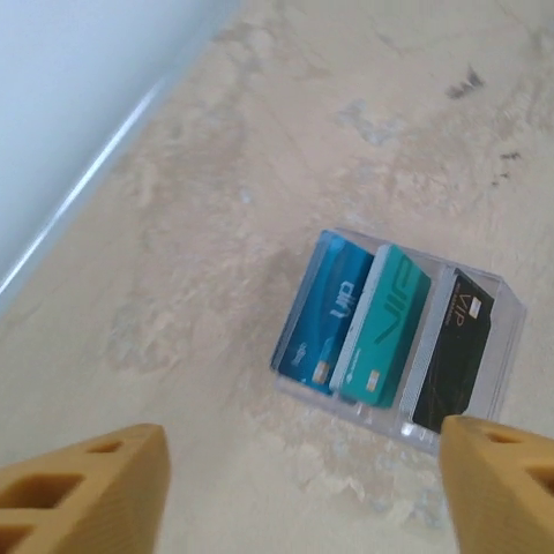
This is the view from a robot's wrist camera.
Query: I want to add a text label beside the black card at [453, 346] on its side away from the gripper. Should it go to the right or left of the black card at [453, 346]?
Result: right
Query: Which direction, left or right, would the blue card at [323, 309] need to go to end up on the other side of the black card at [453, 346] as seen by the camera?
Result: right
